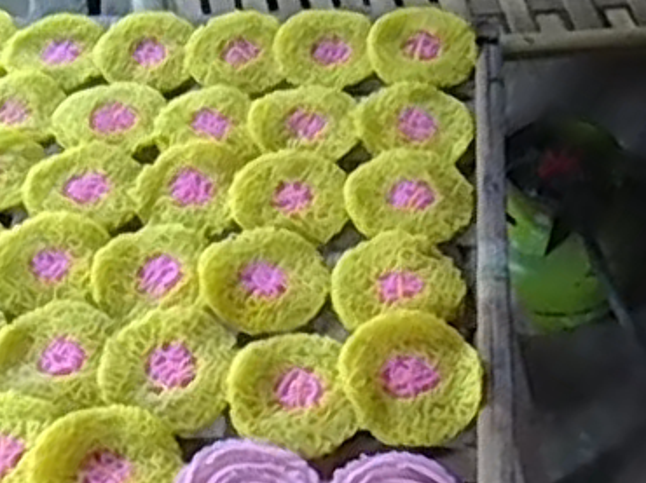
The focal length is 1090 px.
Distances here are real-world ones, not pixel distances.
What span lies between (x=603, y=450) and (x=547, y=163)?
42.6 cm

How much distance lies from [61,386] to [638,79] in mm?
1258

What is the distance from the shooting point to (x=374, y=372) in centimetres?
59.8

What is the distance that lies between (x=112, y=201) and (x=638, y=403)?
1084mm

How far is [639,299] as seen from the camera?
170.3 centimetres

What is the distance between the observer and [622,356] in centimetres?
158.0

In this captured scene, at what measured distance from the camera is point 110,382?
59.6 cm

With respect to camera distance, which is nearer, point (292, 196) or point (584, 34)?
point (292, 196)

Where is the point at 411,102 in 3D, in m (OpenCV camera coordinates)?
(0.060, -0.095, 0.740)

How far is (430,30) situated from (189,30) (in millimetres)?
176

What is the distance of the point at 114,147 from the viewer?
72.1cm

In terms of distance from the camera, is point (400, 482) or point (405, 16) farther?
point (405, 16)

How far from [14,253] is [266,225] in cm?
15.3

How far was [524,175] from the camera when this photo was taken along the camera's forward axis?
149.8 centimetres

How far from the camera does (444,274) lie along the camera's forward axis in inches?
25.39

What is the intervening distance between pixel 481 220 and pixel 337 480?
197 millimetres

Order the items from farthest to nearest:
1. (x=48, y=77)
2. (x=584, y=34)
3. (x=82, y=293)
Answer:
(x=584, y=34), (x=48, y=77), (x=82, y=293)

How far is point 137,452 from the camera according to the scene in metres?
0.567

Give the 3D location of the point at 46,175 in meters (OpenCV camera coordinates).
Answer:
(-0.179, -0.043, 0.702)

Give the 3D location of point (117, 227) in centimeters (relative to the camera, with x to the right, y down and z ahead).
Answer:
(-12.9, -0.9, 68.4)

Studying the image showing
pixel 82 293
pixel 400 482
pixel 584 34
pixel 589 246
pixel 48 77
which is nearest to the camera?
pixel 400 482

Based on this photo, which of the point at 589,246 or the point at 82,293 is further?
the point at 589,246

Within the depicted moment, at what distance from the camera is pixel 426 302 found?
62.8 centimetres
